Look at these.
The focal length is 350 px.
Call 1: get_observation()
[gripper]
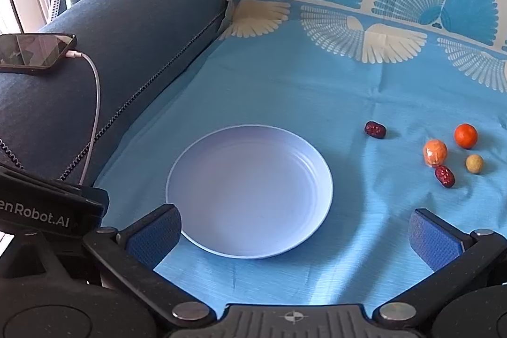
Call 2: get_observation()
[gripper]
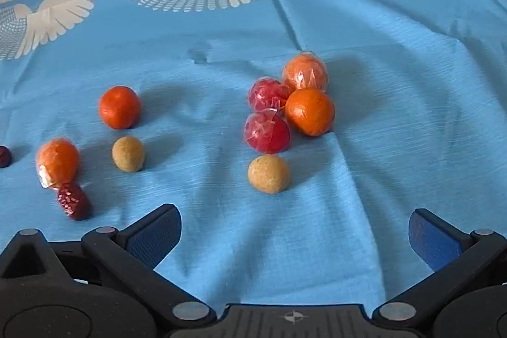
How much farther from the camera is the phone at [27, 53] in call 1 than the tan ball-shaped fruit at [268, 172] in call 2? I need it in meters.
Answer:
0.134 meters
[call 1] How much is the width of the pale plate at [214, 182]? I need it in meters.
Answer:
0.196 meters
